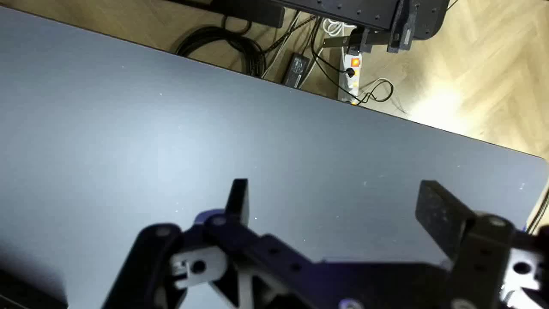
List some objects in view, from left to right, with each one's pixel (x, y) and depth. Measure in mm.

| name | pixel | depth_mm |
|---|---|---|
| coiled black cable | [255, 62] | 1277 |
| black power adapter | [298, 65] | 1318 |
| white power strip | [351, 84] | 1416 |

